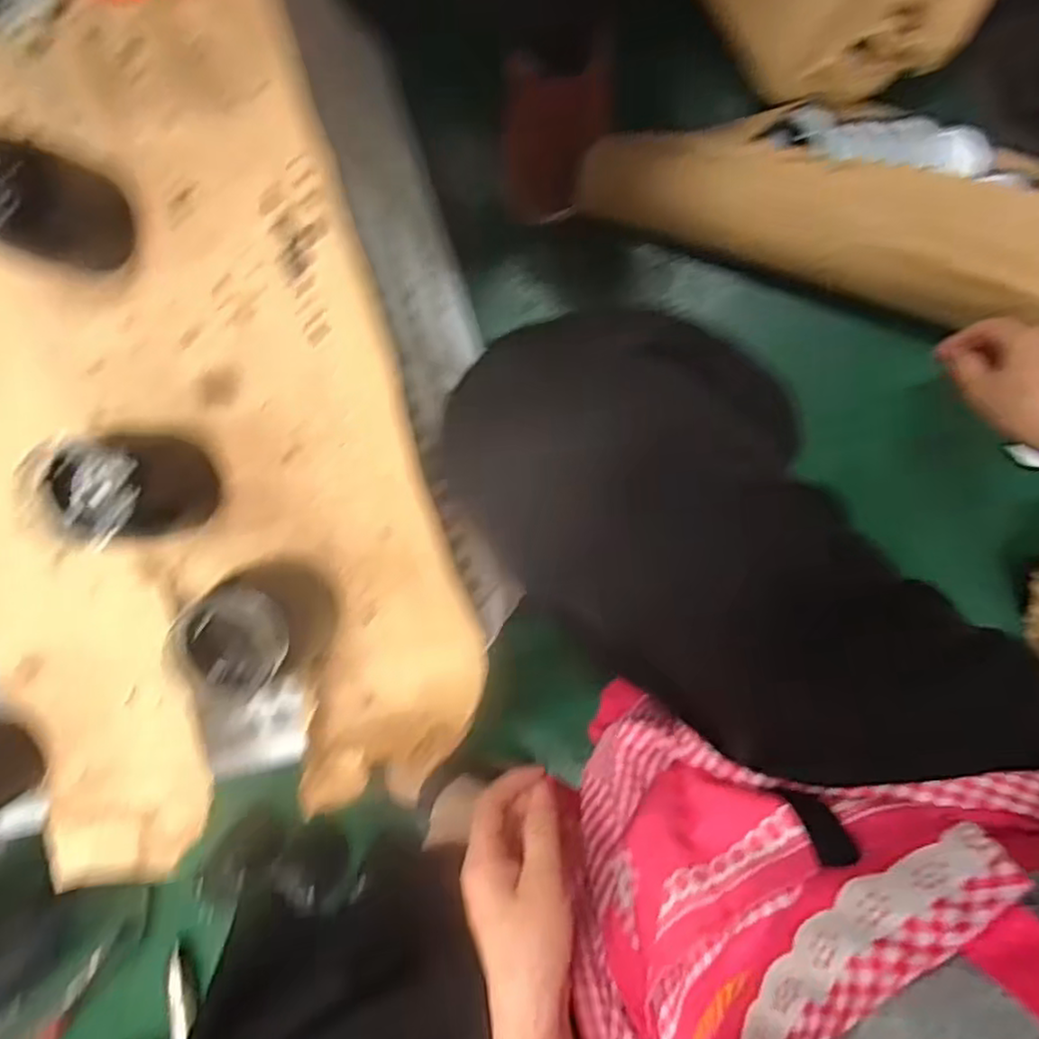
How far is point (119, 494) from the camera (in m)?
0.358
